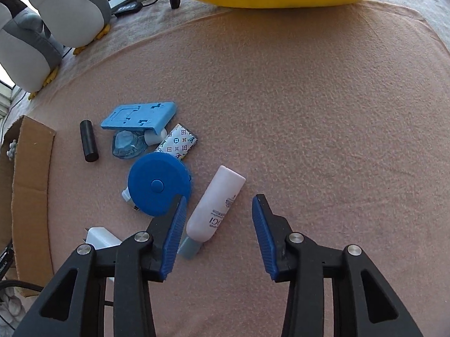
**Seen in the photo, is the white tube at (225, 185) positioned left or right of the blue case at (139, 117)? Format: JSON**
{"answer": "right"}

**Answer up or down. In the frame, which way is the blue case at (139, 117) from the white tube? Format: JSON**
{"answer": "up"}

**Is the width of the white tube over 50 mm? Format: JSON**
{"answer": false}

